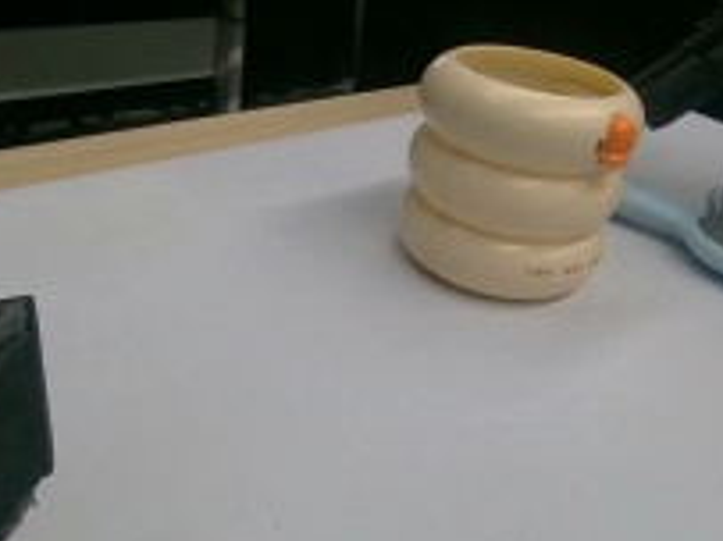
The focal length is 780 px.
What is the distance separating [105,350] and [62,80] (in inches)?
61.76

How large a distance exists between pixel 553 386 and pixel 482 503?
0.258 feet

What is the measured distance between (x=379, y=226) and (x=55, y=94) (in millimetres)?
1496

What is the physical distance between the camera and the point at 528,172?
33.1 centimetres

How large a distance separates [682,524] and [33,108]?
5.928 ft

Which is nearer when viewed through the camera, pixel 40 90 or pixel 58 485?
pixel 58 485

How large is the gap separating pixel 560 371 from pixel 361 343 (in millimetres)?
85

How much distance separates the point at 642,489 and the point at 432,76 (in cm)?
19.1

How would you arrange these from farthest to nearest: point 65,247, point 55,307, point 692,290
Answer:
1. point 692,290
2. point 65,247
3. point 55,307

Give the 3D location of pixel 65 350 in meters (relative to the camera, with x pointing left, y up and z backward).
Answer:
(0.112, -0.030, -0.290)

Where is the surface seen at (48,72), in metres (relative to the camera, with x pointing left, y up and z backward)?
(0.676, 0.426, -1.657)

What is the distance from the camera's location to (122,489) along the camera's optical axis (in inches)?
9.35

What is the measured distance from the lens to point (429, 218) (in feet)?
1.192

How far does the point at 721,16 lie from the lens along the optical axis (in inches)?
17.50

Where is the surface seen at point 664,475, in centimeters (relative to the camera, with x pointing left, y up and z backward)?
(-11.0, -7.4, -28.0)

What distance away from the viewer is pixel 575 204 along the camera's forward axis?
33.8cm

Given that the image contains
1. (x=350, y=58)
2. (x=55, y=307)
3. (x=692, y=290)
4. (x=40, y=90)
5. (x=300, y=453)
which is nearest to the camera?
(x=300, y=453)

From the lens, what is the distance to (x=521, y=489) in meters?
0.263

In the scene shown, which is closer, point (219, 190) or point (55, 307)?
point (55, 307)

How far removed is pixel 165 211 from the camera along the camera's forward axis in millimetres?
400

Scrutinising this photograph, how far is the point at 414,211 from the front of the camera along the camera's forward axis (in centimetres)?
37.1

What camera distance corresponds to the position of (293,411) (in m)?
0.281

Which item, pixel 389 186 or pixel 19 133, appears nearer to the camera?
pixel 389 186
